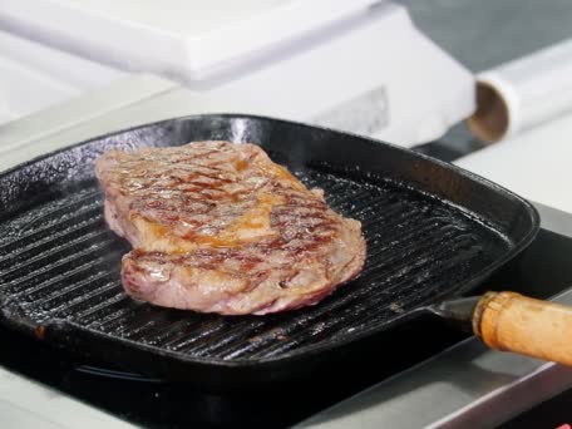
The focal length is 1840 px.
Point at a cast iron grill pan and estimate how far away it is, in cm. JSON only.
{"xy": [77, 256], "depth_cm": 101.6}
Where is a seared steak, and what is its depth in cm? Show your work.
Position in the image: (223, 230)
Endpoints: (105, 197), (361, 267)
Apparent size = √((361 - 105)² + (267 - 197)²) = 265 px
Real size ≈ 14.2 cm
Depth = focal length · real size / apparent size = 1840 · 14.2 / 265 = 98.6 cm
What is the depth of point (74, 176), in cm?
111.7
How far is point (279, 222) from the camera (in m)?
0.990
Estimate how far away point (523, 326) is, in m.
0.865
